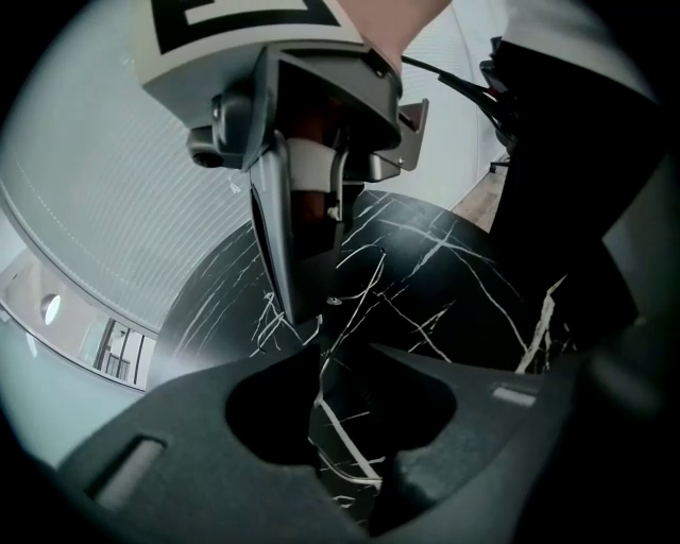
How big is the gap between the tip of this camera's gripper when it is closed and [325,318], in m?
0.04

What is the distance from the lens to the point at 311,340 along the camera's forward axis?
0.14 metres

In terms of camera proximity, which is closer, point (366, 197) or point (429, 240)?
point (429, 240)

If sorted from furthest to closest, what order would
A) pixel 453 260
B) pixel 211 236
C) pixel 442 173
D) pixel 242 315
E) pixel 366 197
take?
pixel 442 173, pixel 211 236, pixel 366 197, pixel 242 315, pixel 453 260

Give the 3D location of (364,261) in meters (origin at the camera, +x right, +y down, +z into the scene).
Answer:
(0.027, -0.007, 0.166)

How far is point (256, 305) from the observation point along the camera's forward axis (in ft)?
0.65

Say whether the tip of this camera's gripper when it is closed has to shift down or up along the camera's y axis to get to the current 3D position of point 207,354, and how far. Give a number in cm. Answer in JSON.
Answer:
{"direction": "down", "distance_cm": 7.8}

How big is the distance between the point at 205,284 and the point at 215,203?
0.25 m

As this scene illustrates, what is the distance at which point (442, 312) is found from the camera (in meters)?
0.11

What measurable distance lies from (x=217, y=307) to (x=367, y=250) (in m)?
0.27

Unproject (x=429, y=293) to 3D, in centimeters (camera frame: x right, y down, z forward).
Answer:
(7.5, 2.1, 12.2)

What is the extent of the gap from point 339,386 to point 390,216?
0.19 metres

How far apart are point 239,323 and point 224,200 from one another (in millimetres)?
408

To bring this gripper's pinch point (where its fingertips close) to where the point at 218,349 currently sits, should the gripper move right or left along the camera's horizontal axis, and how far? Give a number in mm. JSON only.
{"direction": "left", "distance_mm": 182}

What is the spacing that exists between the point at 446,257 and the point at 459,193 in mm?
1229

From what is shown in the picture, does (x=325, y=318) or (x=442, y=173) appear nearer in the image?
(x=325, y=318)

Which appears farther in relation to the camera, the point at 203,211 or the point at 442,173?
the point at 442,173

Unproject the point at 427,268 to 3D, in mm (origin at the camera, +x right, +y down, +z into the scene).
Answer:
(80, -1, 134)

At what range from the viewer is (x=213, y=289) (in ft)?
0.91

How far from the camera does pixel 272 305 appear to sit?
186 millimetres

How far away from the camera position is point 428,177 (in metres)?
0.71

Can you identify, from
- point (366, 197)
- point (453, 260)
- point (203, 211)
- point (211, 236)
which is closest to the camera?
point (453, 260)

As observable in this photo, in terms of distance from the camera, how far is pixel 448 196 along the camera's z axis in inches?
34.80

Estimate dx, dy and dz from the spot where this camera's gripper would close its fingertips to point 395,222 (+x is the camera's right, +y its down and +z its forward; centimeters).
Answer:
(5.8, -10.8, 6.7)

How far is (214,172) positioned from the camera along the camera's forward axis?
1.127ft

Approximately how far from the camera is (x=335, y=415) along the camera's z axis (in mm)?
98

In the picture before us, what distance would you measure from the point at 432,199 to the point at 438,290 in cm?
94.7
